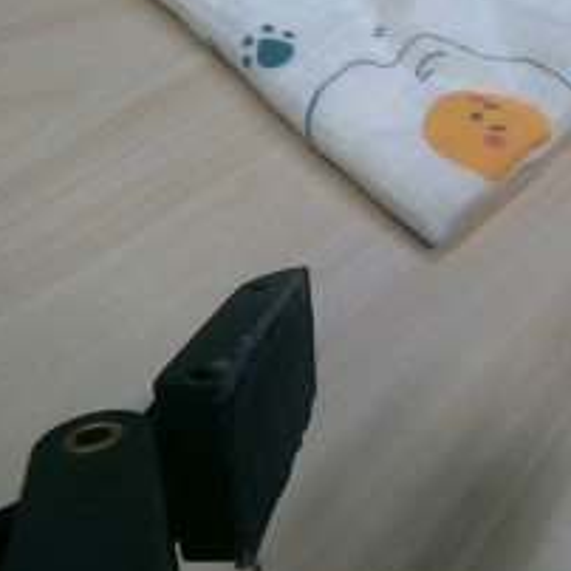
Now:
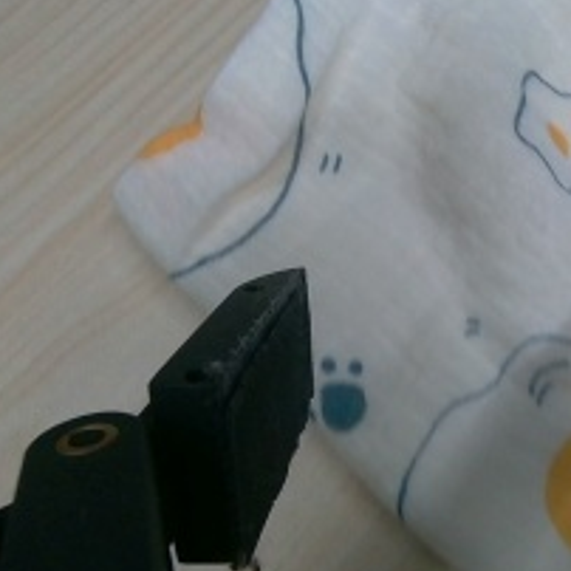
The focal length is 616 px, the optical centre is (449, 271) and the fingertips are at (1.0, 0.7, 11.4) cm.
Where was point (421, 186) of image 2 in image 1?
out of view
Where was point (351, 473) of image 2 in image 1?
[272, 108]
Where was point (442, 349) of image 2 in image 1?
[355, 34]
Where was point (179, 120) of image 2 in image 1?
out of view
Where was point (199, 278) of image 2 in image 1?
out of view
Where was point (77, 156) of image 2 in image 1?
out of view
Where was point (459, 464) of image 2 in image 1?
[359, 97]
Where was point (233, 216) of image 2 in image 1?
out of view
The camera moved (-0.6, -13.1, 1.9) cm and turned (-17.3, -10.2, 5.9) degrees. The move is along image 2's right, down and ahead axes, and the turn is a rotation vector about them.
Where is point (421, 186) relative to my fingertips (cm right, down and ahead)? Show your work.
Match in image 1: out of view, so can't triangulate
Estimated depth ~ 14.1 cm
Right of the camera = (x - centre x) * depth / focal length = (421 - 449) * 14.1 / 616 = -0.6 cm
Down from the camera = (y - centre y) * depth / focal length = (186 - 271) * 14.1 / 616 = -1.9 cm
From the fingertips = (right, down, depth) - fingertips = (-0.6, -1.9, 14.1) - (1.0, 0.7, 11.4) = (-1.6, -2.6, 2.7) cm
Between the fingers? no
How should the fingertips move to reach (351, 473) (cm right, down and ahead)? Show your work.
Match in image 1: (272, 108)
Lens distortion: small
Without the rotation = (272, 108) rotated by (17.3, 10.2, -5.9) degrees = (344, -88)
Shift in y = -88 - 473 = -561 px
Pixels from centre = -88 - 271 = -359 px
Depth = (focal length * move down - pixels from centre * move ahead) / shift = (616 * (-13.1) - (-359) * 1.9) / (-561) = (-8069.6 - (-682.1)) / (-561) = -7387.5 / (-561) = 13.2 cm
Right of the camera = (x - centre x) * depth / focal length = (351 - 449) * 13.2 / 616 = -2.1 cm
Down from the camera = (y - centre y) * depth / focal length = (473 - 271) * 13.2 / 616 = 4.3 cm
From the fingertips = (right, down, depth) - fingertips = (-2.1, 4.3, 13.2) - (1.0, 0.7, 11.4) = (-3.1, 3.6, 1.8) cm
Between the fingers? no
